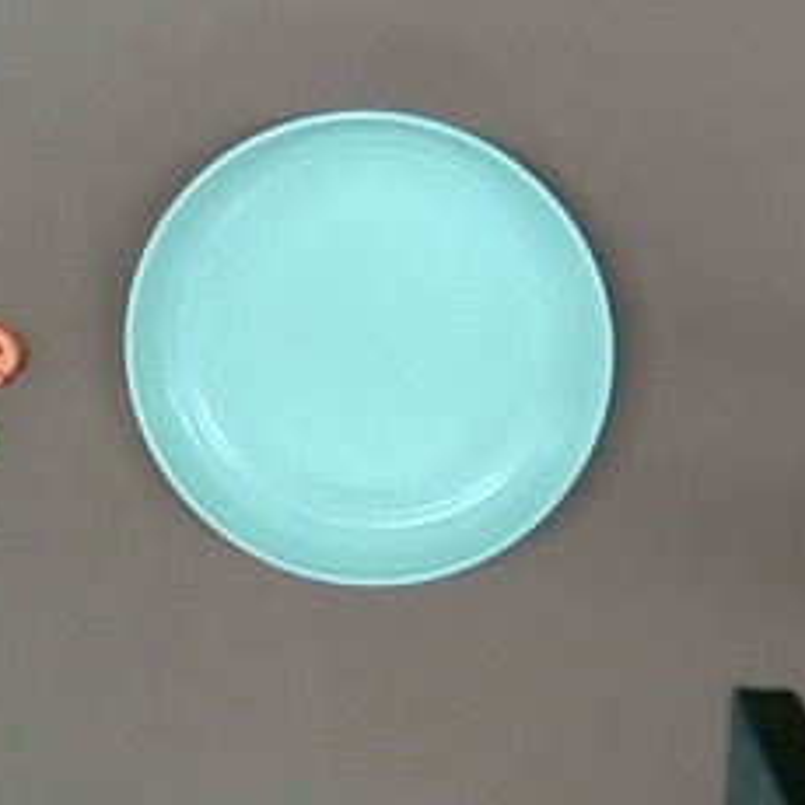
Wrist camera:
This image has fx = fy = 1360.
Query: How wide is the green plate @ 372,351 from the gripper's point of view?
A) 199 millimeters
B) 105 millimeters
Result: A) 199 millimeters
